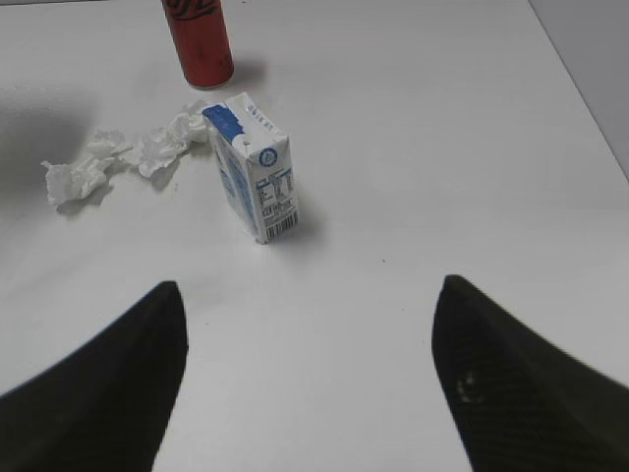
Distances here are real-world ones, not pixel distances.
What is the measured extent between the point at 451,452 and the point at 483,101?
0.34 meters

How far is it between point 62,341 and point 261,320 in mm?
148

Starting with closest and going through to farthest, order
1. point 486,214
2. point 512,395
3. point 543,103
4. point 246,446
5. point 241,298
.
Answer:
point 512,395 → point 246,446 → point 241,298 → point 486,214 → point 543,103

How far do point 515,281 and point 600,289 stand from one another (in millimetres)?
62

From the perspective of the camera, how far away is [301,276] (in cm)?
38.4

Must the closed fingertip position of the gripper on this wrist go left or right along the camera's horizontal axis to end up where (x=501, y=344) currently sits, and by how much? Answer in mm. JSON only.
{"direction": "right", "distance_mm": 34}

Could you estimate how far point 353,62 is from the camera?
550mm

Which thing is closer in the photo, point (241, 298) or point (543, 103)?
point (241, 298)

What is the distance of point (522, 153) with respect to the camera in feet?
1.49

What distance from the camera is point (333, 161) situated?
1.504 ft

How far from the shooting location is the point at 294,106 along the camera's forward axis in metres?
0.51

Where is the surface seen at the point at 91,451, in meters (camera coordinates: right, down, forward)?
(-0.033, 0.035, 0.072)

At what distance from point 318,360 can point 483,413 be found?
0.845 ft

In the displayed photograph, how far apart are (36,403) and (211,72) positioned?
1.605 ft

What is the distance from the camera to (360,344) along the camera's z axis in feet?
1.14

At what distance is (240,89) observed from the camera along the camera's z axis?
1.735ft

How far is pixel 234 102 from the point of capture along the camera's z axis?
35.9 centimetres

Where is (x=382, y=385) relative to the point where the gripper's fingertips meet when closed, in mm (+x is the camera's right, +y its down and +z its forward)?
(46, 89, 208)

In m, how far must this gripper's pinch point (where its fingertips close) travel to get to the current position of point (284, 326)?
0.24

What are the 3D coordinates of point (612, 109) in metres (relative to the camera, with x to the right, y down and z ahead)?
(0.281, -0.103, 0.462)

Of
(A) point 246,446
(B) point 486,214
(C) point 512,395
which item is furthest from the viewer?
(B) point 486,214

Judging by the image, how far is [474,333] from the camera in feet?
0.31

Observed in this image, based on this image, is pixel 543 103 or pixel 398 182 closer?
pixel 398 182

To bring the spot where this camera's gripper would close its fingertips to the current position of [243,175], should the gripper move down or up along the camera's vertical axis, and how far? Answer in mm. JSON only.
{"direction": "up", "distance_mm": 56}

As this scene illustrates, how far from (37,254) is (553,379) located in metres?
0.43

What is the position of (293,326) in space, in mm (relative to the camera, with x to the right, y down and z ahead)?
(-17, 81, 358)

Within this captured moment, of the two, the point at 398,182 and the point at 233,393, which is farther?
the point at 398,182
